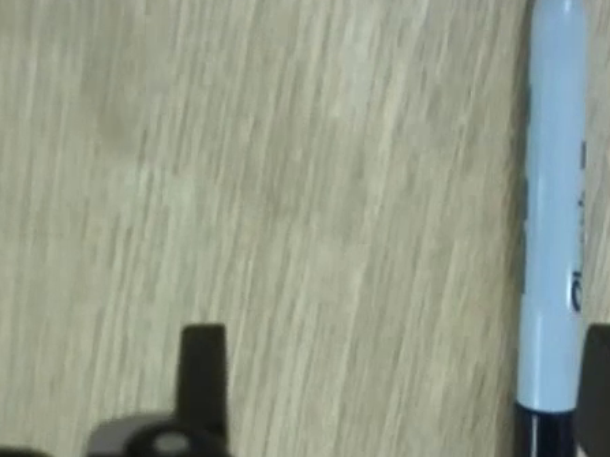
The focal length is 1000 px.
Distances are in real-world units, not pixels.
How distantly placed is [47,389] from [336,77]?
0.292 ft

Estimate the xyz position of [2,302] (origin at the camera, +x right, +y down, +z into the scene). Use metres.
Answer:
(-0.064, 0.015, 0.205)

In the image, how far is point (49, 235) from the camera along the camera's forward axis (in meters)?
0.203

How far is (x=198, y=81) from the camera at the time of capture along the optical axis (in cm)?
20.1

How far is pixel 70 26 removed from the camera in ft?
0.647

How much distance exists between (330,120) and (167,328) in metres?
0.055

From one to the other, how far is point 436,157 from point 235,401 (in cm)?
6.6

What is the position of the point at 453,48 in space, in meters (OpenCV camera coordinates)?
(0.029, -0.036, 0.204)

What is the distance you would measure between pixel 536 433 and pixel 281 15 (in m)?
0.100

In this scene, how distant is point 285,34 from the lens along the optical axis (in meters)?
0.201

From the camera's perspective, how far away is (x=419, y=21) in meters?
0.203

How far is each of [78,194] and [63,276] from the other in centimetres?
1.8

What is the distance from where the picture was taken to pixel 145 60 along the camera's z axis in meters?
0.199

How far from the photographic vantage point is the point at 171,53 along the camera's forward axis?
0.655ft

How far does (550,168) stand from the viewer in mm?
203

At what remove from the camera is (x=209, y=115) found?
20.2cm

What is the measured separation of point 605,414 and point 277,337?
7.4 cm

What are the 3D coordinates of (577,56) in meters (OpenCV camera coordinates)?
(0.052, -0.033, 0.201)
